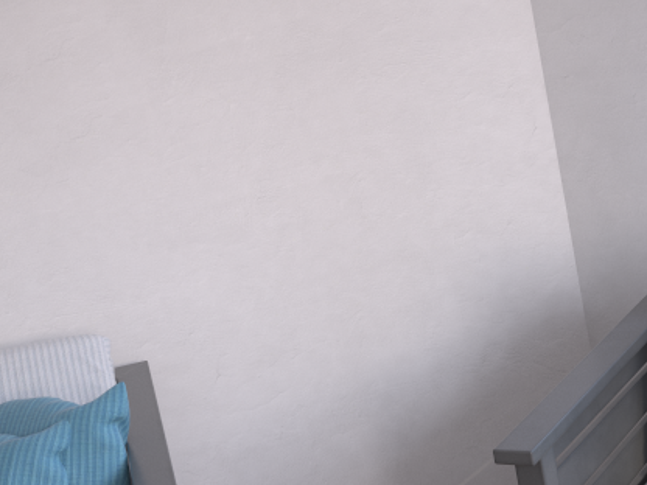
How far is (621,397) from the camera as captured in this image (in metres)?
2.58

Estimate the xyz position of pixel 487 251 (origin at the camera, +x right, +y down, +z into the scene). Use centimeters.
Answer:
(37, 2, 313)

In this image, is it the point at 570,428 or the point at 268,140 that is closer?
the point at 570,428

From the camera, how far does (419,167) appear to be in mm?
3072

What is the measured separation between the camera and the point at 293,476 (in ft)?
10.3

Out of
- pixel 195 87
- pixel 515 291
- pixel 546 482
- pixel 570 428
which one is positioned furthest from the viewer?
pixel 515 291

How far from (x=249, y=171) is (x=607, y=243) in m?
0.82

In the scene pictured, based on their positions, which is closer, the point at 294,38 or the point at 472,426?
the point at 294,38

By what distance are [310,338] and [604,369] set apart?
32.3 inches

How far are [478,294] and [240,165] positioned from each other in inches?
24.4

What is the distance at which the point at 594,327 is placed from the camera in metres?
3.19

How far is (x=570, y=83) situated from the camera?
10.0ft

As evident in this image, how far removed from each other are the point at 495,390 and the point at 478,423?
8 centimetres

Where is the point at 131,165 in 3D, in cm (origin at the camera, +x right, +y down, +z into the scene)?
(-41, -17, 295)

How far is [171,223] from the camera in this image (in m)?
2.99

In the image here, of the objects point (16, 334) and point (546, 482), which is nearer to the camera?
point (546, 482)

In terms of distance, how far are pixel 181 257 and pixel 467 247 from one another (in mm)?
643

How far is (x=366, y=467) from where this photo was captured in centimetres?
316

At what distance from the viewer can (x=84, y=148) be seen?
293cm

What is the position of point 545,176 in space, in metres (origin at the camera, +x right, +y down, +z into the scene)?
(0.50, -0.15, 3.13)

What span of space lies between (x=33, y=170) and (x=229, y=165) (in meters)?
0.42

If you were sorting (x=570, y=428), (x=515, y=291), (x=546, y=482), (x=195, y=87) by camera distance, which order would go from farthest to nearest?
(x=515, y=291) > (x=195, y=87) > (x=570, y=428) > (x=546, y=482)

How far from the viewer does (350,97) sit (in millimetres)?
3020
